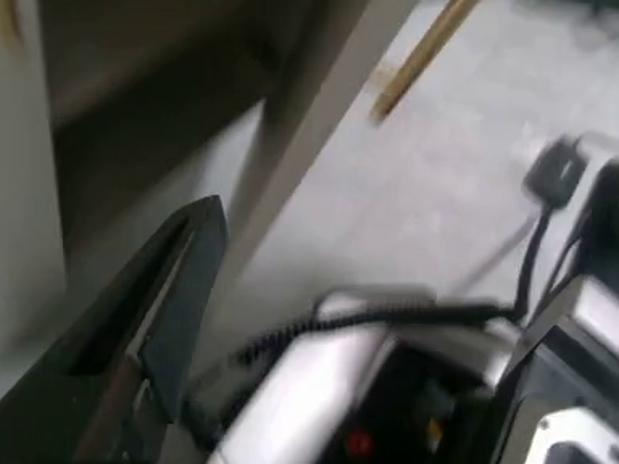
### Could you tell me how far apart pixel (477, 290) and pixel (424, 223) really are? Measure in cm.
About 17.4 centimetres, straight-line.

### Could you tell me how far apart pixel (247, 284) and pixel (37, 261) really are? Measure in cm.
About 35.3 centimetres, straight-line.

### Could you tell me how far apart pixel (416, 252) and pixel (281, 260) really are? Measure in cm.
About 27.5 centimetres, straight-line.

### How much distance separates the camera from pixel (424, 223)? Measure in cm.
Close to 100.0 centimetres.

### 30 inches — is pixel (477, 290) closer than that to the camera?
no

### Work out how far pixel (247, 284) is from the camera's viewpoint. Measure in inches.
I'd say 31.7 inches.

